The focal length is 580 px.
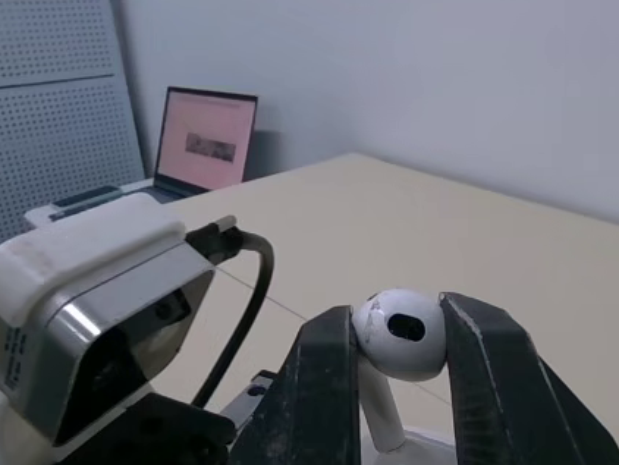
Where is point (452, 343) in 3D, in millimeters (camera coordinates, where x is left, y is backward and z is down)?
(-22, -87, 17)

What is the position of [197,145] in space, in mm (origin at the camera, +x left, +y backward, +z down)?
(234, -1235, -180)

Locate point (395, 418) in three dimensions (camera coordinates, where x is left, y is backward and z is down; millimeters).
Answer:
(-18, -115, 38)

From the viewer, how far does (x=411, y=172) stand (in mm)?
821

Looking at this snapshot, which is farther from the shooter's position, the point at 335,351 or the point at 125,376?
the point at 125,376

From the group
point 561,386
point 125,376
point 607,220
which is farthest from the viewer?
point 607,220

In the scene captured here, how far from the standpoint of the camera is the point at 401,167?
84.6 cm

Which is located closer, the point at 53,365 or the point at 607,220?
the point at 53,365

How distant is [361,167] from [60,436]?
73.1 cm

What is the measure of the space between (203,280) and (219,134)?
106.8 cm

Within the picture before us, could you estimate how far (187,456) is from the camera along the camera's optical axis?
5.94 inches

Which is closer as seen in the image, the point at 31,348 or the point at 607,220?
the point at 31,348

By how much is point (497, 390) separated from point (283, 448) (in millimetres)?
26

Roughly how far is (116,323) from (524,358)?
83 millimetres

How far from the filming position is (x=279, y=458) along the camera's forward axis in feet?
0.206

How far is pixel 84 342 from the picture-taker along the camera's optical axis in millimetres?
117

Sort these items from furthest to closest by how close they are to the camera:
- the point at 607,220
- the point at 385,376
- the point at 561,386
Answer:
the point at 607,220 → the point at 385,376 → the point at 561,386

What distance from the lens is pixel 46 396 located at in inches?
5.06

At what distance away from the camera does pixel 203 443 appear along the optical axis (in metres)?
0.159

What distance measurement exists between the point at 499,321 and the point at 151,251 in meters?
0.085

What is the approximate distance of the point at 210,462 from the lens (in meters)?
0.153

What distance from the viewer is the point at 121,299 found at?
0.123 meters

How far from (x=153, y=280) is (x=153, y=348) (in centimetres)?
2.7
